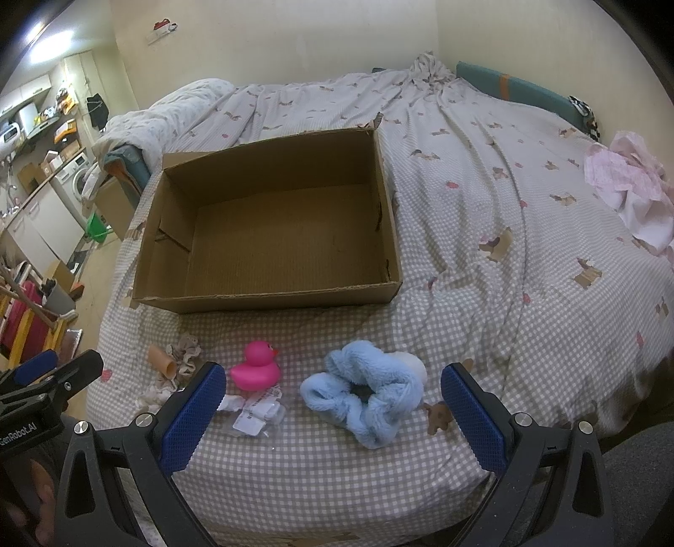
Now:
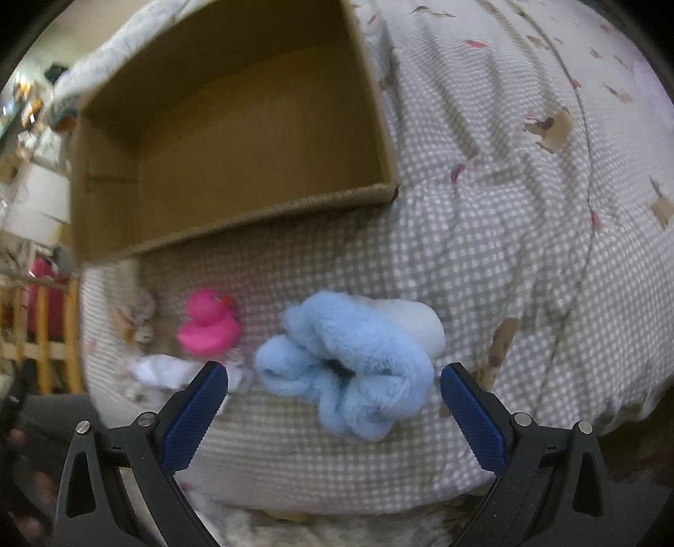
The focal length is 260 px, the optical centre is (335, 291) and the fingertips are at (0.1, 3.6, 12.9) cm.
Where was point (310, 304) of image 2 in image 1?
[348, 346]
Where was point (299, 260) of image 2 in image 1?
[331, 331]
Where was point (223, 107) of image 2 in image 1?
[274, 215]
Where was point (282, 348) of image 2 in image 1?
[323, 378]
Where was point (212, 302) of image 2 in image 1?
[267, 349]
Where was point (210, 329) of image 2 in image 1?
[261, 368]
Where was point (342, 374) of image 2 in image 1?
[363, 396]
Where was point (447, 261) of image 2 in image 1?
[425, 331]
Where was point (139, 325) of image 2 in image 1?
[183, 362]
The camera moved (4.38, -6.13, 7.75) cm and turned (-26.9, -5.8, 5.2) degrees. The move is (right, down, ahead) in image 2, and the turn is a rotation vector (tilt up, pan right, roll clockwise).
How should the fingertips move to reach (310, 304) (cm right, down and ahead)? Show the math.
Match in image 1: (348, 346)
Lens distortion: small
With the camera's turn undone = (348, 346) rotated by (26.9, 5.8, -5.2) degrees = (375, 219)
Disparity in y = 219 - 304 = -85 px
Pixels from centre = 219 - 291 = -72 px
Depth = (focal length * move down - pixels from centre * move ahead) / disparity = (260 * (-6.13) - (-72) * 7.75) / (-85) = (-1593.8 - (-558)) / (-85) = -1035.8 / (-85) = 12.2 cm
Right of the camera = (x - centre x) * depth / focal length = (310 - 335) * 12.2 / 260 = -1.2 cm
Down from the camera = (y - centre y) * depth / focal length = (304 - 291) * 12.2 / 260 = 0.6 cm
Offset = (right, down, depth) - fingertips = (-1.2, 0.6, 12.2) - (0.1, 3.6, 12.9) = (-1.3, -3.0, -0.7) cm
Would the fingertips close on that exact spot? no
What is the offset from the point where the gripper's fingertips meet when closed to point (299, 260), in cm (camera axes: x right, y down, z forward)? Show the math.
Match in image 1: (331, 331)
Lens distortion: small
With the camera's turn undone = (331, 331) rotated by (26.9, 5.8, -5.2) degrees = (356, 205)
Disparity in x = 356 - 299 = 57 px
Pixels from centre = 356 - 335 = 21 px
Depth = (focal length * move right - pixels from centre * move ahead) / disparity = (260 * 4.38 - 21 * 7.75) / 57 = (1138.8 - 162.75) / 57 = 976.05 / 57 = 17.1 cm
Right of the camera = (x - centre x) * depth / focal length = (299 - 335) * 17.1 / 260 = -2.4 cm
Down from the camera = (y - centre y) * depth / focal length = (260 - 291) * 17.1 / 260 = -2.0 cm
Offset = (right, down, depth) - fingertips = (-2.4, -2.0, 17.1) - (0.1, 3.6, 12.9) = (-2.5, -5.6, 4.2) cm
Would the fingertips close on that exact spot? no
